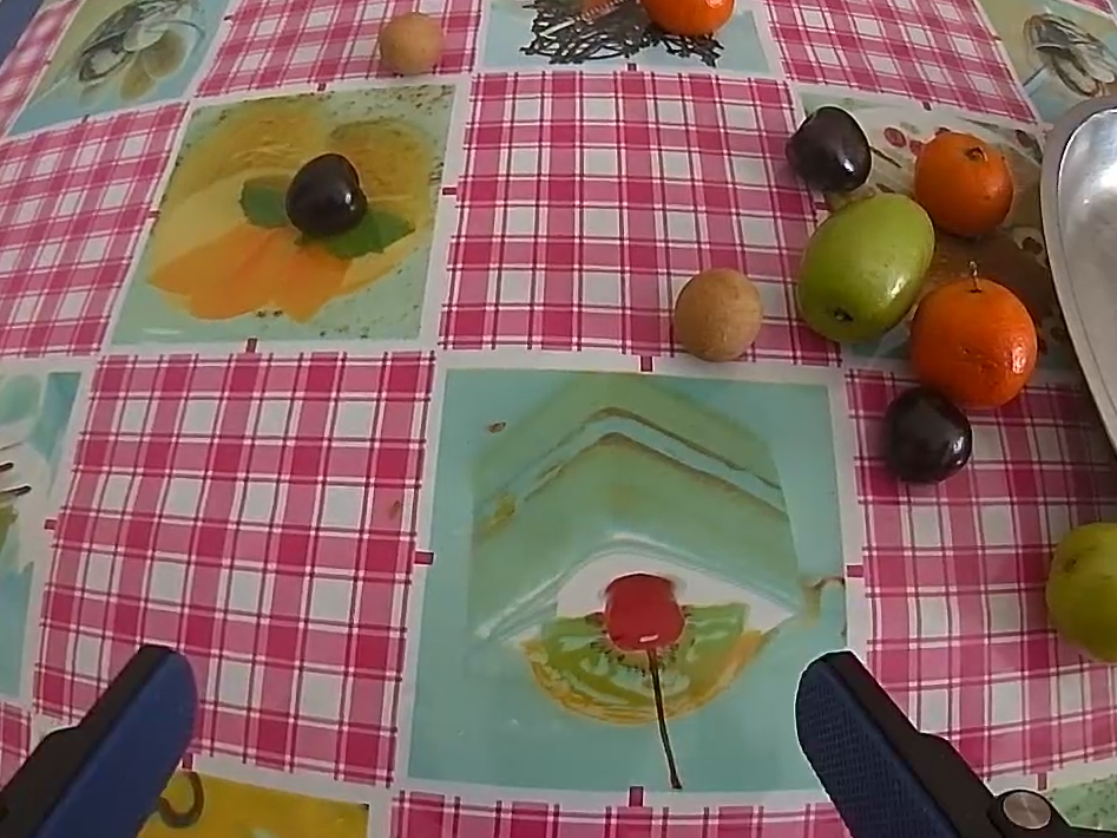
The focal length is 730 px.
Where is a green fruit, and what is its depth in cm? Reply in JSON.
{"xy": [867, 255], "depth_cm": 17.5}
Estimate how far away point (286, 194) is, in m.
0.245
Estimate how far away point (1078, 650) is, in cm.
15.8
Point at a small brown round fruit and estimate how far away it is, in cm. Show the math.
Position in the image: (716, 308)
Endpoints: (718, 269), (718, 361)
Size in pixels = 361 - 269 = 92 px
Physical size: about 2.5 cm
Depth = focal length * physical size / size in pixels = 730 * 2.5 / 92 = 19.8 cm
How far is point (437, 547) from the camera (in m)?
0.192
